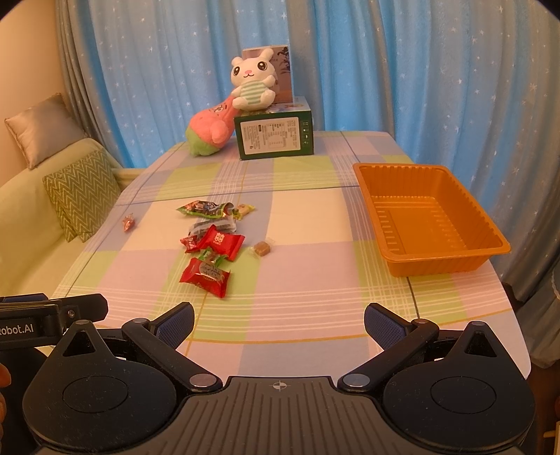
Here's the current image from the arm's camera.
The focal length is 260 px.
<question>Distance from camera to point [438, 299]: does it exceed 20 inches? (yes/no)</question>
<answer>No.</answer>
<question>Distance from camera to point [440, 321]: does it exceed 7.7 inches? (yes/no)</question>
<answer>Yes.</answer>
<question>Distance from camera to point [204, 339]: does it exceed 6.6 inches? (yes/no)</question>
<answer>Yes.</answer>
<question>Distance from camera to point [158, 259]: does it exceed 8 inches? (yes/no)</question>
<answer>Yes.</answer>
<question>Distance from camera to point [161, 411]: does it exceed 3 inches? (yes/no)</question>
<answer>No.</answer>
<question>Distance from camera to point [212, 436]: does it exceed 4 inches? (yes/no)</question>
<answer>No.</answer>
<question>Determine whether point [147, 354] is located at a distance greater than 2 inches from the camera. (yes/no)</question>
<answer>Yes.</answer>
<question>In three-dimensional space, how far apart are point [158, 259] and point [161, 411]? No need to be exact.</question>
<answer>About 17 inches apart.</answer>
